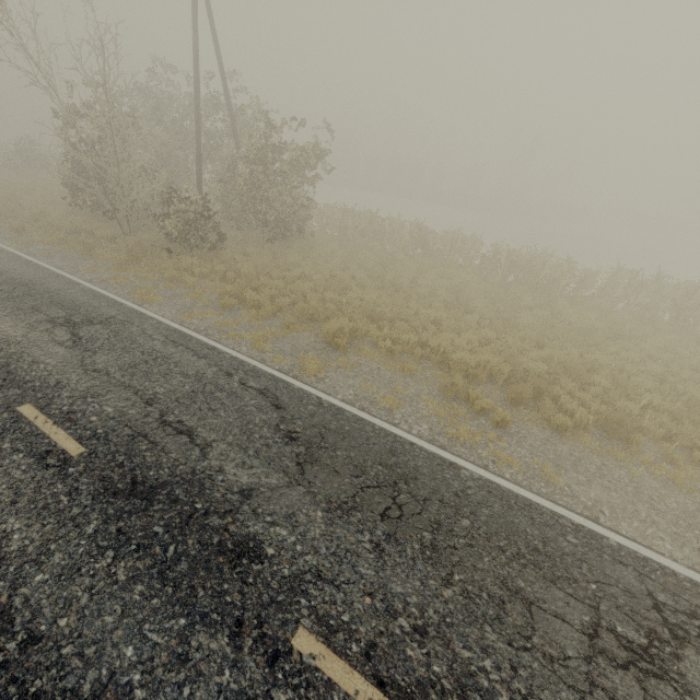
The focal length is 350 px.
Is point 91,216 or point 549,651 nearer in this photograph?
point 549,651

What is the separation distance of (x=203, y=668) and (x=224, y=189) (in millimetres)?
19361

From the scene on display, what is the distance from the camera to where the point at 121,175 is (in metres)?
14.3

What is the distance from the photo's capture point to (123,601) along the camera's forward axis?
3705mm

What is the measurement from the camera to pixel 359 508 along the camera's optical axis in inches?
198

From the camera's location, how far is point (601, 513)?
18.8 feet

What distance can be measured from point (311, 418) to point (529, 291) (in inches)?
510

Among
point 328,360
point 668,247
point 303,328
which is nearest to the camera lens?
point 328,360

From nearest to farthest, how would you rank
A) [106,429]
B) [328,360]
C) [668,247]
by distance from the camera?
1. [106,429]
2. [328,360]
3. [668,247]

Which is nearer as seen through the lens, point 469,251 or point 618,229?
point 469,251

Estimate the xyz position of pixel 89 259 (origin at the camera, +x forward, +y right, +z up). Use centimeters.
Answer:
(1308, -975, 337)

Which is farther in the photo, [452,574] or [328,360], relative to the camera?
[328,360]

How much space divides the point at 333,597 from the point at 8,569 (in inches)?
141

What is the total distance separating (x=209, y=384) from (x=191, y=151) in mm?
21120

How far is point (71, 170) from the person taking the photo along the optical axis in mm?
16328

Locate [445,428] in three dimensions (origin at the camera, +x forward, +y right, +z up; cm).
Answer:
(716, 196, -160)

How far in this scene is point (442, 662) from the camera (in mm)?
3570

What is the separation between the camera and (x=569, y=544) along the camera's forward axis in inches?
196

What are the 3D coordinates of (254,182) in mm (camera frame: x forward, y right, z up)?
(15781, -4315, 7570)

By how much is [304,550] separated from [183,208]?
13.8 meters

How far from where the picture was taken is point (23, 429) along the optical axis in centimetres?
550

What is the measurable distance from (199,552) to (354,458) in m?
2.59

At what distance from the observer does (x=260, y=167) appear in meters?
14.6
